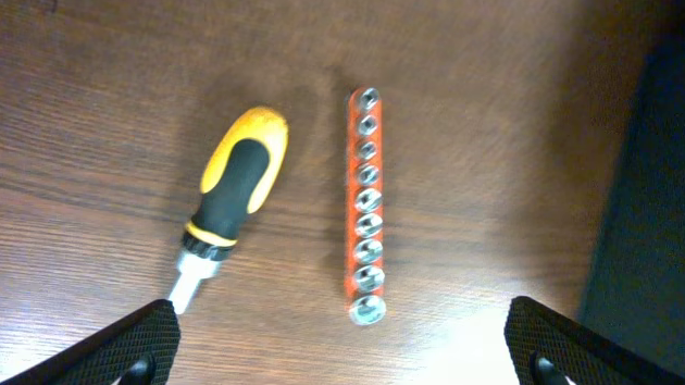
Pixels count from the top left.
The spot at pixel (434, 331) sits 0.21 metres from the camera.
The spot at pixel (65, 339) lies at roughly 0.18 metres from the camera.
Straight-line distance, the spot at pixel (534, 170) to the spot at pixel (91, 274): 0.25 metres.
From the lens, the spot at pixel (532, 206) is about 0.21 metres away.
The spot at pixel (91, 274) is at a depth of 0.18 metres.
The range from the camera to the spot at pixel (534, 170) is 0.21 metres.
